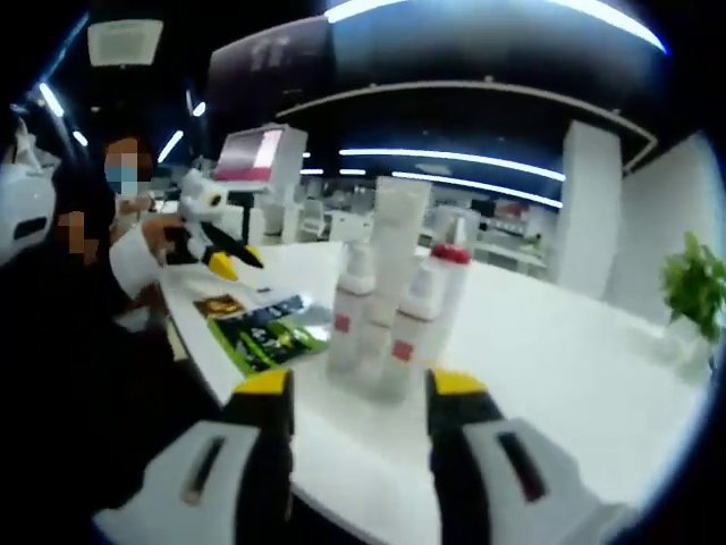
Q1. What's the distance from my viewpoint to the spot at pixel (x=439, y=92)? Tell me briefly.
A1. The depth is 8.3 feet.

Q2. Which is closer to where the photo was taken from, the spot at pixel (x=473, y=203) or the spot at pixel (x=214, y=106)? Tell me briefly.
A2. The spot at pixel (x=214, y=106).

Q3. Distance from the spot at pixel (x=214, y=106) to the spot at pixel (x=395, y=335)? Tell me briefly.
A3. Roughly 3.7 feet.

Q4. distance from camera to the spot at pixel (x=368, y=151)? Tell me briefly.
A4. Maybe 15.5 feet.

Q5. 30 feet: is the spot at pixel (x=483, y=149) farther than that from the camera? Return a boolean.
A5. False

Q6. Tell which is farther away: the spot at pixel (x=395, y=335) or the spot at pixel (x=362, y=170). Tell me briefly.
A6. Looks like the spot at pixel (x=362, y=170).

